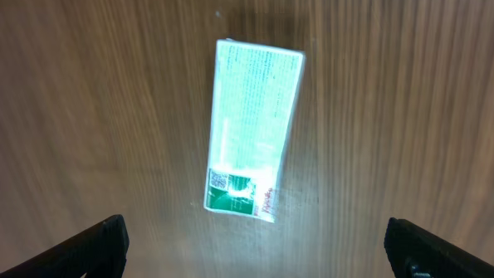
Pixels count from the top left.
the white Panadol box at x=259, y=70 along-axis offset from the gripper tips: 3.4 inches
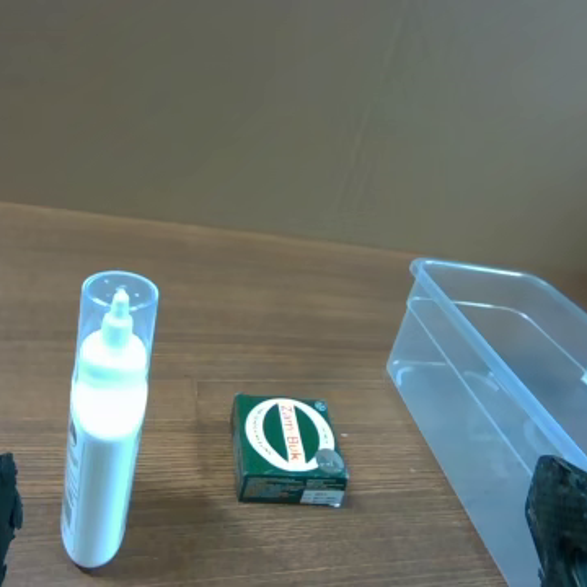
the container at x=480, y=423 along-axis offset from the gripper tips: 7.3 inches
